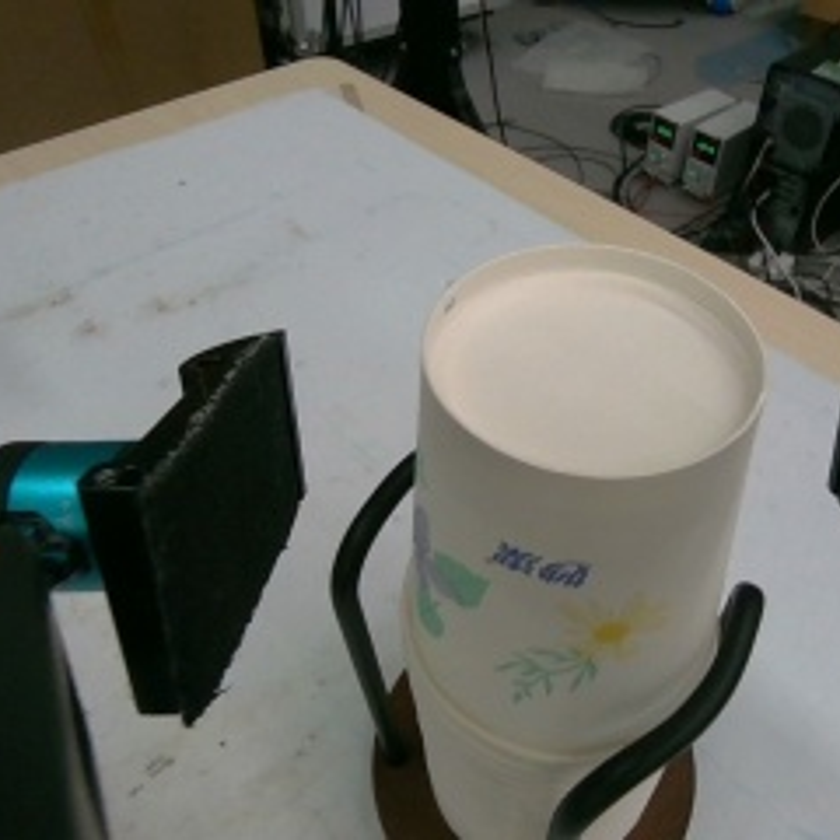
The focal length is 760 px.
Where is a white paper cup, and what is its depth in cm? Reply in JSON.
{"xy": [593, 390], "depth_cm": 12.3}
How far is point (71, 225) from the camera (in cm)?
47.3
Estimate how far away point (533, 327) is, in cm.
13.3
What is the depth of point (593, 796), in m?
0.14
